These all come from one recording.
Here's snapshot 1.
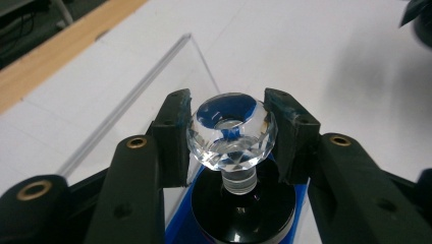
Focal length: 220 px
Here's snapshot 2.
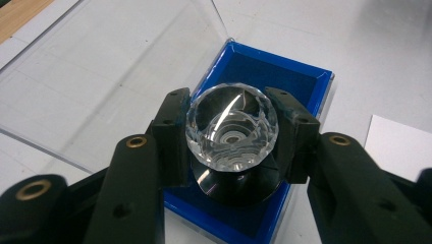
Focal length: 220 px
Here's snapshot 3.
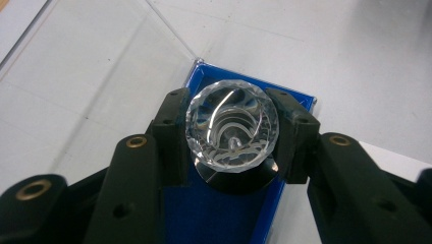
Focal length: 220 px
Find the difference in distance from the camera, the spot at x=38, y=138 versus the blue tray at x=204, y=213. Depth difference is 0.045m.
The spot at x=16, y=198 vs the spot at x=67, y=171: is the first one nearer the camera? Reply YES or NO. YES
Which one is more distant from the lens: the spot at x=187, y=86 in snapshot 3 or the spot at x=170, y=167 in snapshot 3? My answer is the spot at x=187, y=86 in snapshot 3.
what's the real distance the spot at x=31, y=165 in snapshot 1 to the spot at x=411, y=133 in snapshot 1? About 0.359m apart.
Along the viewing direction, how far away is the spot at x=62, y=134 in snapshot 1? Roughly 0.219m from the viewpoint.
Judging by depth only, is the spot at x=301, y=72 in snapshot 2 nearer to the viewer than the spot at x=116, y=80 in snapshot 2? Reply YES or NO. YES
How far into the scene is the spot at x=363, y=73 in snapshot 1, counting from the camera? Looks like 0.259m.
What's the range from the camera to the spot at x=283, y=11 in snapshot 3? It's roughly 0.182m from the lens.
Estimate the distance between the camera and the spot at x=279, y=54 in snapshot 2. About 0.191m.
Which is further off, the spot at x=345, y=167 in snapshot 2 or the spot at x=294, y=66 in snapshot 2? It would be the spot at x=294, y=66 in snapshot 2.
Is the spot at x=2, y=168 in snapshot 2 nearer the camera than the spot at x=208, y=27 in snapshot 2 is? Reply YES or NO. YES
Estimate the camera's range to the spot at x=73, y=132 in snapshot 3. The depth is 0.173m.
